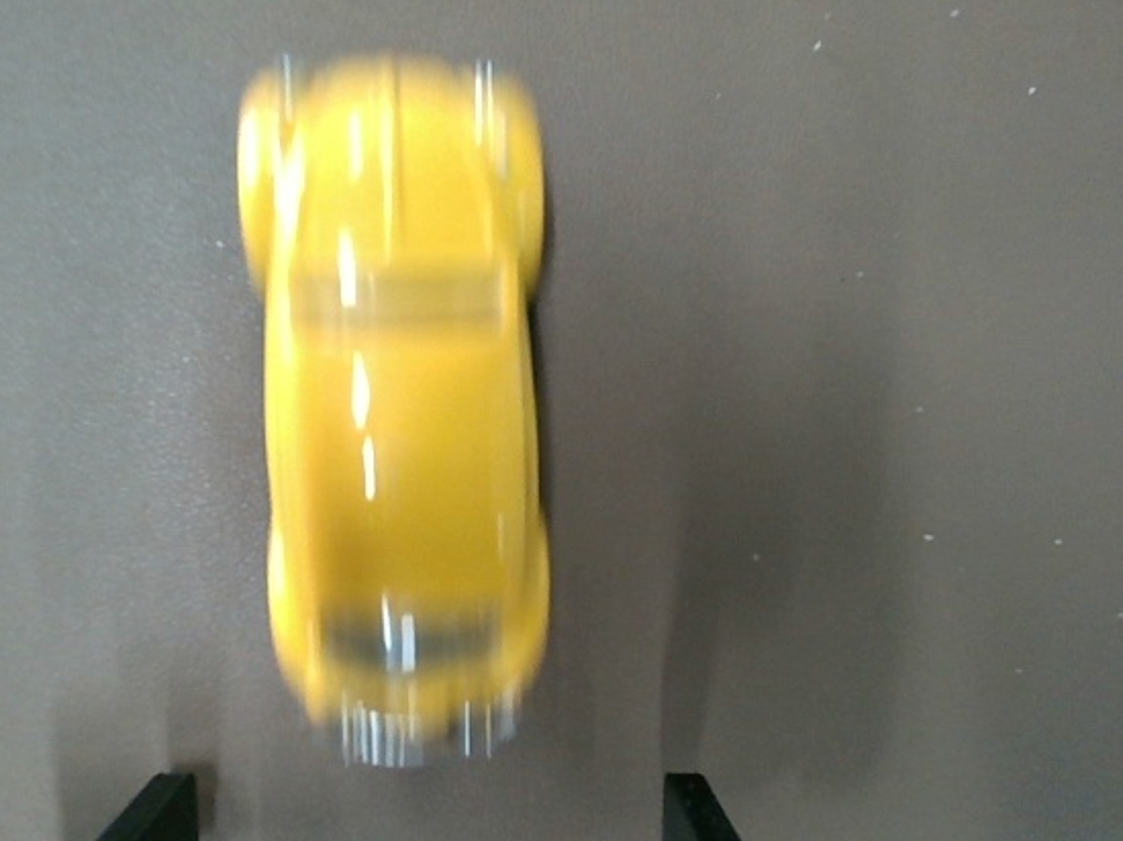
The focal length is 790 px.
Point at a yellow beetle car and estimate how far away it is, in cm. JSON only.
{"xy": [391, 172], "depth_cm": 10.9}
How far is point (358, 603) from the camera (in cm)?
11.5
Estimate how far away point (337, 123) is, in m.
0.110
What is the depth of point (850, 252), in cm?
14.6
